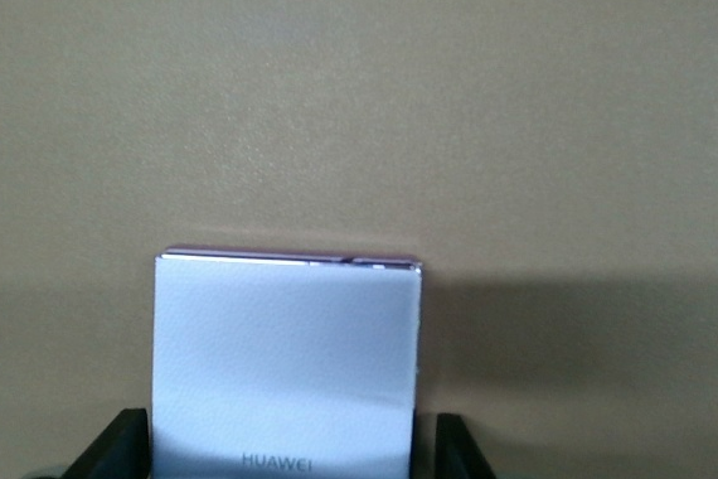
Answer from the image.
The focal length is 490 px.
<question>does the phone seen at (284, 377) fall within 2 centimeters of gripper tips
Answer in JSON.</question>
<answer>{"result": false}</answer>
